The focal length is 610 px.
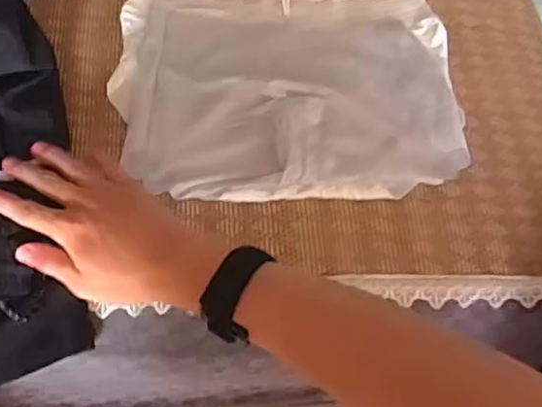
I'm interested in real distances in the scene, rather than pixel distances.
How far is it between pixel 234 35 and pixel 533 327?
379mm

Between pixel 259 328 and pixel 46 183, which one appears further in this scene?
pixel 46 183

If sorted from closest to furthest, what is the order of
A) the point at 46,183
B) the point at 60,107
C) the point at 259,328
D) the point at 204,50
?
the point at 259,328 < the point at 46,183 < the point at 60,107 < the point at 204,50

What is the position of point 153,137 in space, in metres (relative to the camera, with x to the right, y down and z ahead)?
(-0.112, -0.063, 0.564)

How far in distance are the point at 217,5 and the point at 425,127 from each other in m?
0.25

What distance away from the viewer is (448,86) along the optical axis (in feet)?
2.11

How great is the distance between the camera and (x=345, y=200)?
1.904 ft

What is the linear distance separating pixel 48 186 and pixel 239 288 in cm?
19.7

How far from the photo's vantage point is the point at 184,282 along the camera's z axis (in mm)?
437

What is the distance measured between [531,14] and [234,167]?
42.0 centimetres

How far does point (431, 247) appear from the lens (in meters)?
0.58

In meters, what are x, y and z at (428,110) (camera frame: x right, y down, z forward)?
(0.152, -0.094, 0.633)

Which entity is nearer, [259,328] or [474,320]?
[259,328]

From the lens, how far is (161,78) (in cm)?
58.6

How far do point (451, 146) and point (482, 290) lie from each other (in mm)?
136

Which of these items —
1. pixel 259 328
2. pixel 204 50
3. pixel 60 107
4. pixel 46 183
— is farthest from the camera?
pixel 204 50

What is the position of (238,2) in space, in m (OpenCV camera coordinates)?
(-0.036, -0.216, 0.640)

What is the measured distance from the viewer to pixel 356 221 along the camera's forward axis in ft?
1.90

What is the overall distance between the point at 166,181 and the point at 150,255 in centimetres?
13.1

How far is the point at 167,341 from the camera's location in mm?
521

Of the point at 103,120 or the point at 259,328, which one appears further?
the point at 103,120

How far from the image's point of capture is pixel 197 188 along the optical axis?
0.55 m

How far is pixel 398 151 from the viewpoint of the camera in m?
0.60
